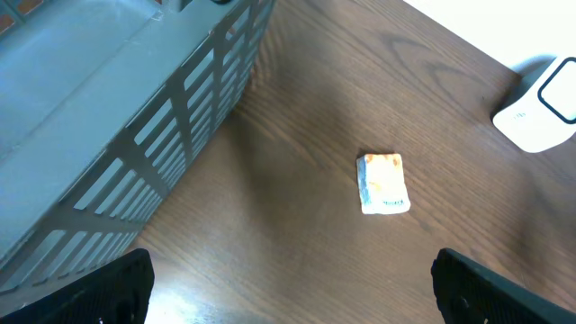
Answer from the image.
Measure the gap from the fingertips to the grey slatted basket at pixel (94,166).
1. 3 cm
2. 1 cm
3. 9 cm
4. 5 cm
3
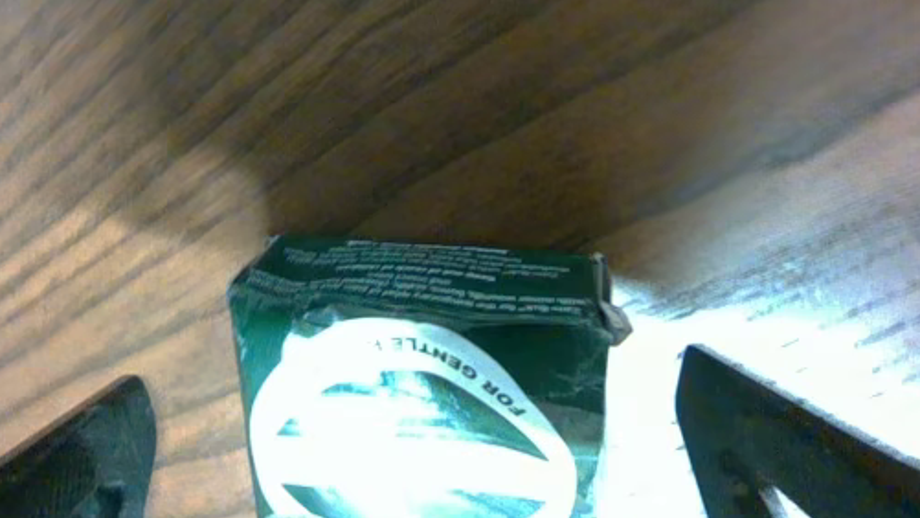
Measure the gap from the fingertips to the dark green Zam-Buk box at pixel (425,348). Round it.
2 cm
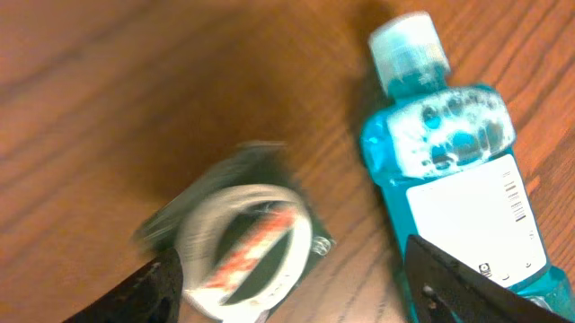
Measure the gap from the fingertips to the bottle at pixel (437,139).
1. 5 cm
2. 9 cm
3. 3 cm
4. 1 cm
2
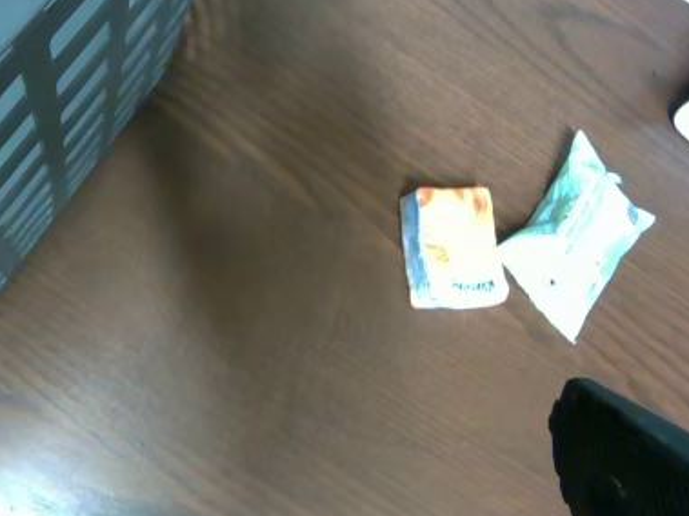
Measure the gap from the fingertips to the yellow snack packet.
1. 14 cm
2. 29 cm
2
